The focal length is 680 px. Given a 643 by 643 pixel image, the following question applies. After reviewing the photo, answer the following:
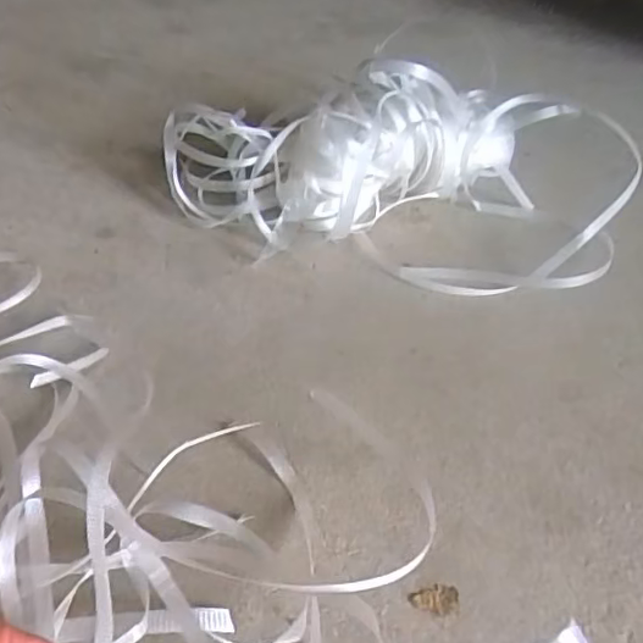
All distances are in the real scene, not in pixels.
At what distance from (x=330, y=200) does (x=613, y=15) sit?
1056 mm

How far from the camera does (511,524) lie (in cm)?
46.0

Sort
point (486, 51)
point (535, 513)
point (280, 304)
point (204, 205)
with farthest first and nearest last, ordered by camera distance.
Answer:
1. point (486, 51)
2. point (204, 205)
3. point (280, 304)
4. point (535, 513)

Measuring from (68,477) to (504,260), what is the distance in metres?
0.44

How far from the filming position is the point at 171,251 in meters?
0.65

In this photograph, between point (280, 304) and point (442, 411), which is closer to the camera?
point (442, 411)

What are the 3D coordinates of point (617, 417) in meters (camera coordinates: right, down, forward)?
(0.231, 0.075, 0.544)

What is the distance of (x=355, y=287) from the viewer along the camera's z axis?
62.7 centimetres

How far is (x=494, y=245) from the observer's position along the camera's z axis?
2.260ft

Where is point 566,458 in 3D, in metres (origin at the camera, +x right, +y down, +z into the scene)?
(0.178, 0.100, 0.506)

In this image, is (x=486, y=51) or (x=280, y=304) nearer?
(x=280, y=304)

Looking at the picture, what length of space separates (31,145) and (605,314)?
2.176 feet

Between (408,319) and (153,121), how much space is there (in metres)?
0.45

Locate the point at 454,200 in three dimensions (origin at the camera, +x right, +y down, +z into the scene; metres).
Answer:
(0.147, -0.134, 0.761)

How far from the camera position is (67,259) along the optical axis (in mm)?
628

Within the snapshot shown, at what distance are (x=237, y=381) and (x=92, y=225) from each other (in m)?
0.27

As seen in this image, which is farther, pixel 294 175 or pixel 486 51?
pixel 486 51

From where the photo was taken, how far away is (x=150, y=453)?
0.47m

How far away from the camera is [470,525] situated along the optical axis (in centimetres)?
45.6

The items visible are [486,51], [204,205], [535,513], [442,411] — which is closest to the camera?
[535,513]

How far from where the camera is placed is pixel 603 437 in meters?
0.53

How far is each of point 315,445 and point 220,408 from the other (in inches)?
3.06

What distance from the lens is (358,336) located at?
1.879ft
